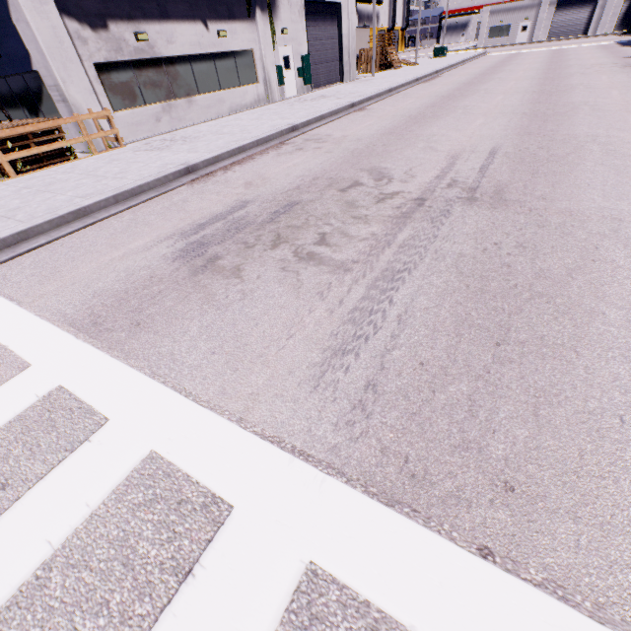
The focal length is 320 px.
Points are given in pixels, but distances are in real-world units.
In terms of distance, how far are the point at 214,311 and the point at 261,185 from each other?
4.51m

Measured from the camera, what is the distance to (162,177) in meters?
7.66

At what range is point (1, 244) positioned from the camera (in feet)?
18.0

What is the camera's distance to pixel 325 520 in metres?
1.92

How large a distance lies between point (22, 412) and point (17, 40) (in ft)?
47.7

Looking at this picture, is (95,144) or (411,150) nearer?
(411,150)

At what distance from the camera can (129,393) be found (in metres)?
2.84

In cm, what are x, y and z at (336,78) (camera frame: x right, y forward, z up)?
(165, 2456, 1846)

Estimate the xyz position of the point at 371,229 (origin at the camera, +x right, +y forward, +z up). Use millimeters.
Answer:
(866, 4902, 1340)

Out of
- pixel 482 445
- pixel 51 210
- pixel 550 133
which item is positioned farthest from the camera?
pixel 550 133

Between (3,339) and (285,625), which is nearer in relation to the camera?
(285,625)

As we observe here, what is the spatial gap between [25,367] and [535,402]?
4.73 meters

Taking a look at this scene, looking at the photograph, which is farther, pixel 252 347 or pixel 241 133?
pixel 241 133

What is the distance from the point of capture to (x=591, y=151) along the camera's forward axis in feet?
22.1

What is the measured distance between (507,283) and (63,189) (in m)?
9.50

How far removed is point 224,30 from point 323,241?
1660 cm

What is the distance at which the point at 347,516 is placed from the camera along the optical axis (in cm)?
192

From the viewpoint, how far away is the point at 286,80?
1956cm

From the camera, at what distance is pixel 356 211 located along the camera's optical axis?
5492 millimetres

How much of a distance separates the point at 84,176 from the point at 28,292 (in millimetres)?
5575

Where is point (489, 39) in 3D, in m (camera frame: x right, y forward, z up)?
(28.66, 51.97, 45.39)

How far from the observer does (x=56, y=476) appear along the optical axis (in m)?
2.30

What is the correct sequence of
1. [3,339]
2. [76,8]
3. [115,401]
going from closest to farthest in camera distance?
[115,401]
[3,339]
[76,8]
